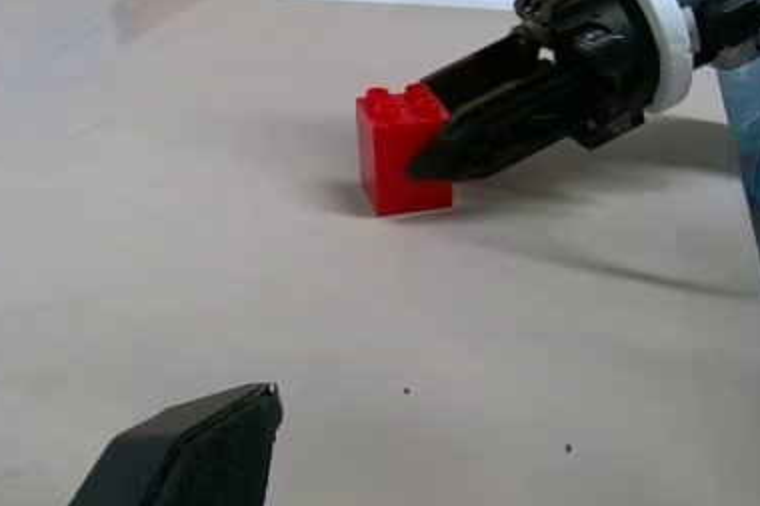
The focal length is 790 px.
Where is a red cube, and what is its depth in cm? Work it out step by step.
Pixel: (397, 123)
Edge pixels: (401, 95), (410, 213)
Size in pixels = √((410 − 401)² + (213 − 95)²) = 118 px
True size ≈ 4.4 cm
Distance = focal length × true size ÷ size in pixels = 790 × 4.4 ÷ 118 = 29.5 cm
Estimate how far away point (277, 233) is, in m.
0.29
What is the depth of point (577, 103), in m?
0.29
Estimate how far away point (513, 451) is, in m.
0.20
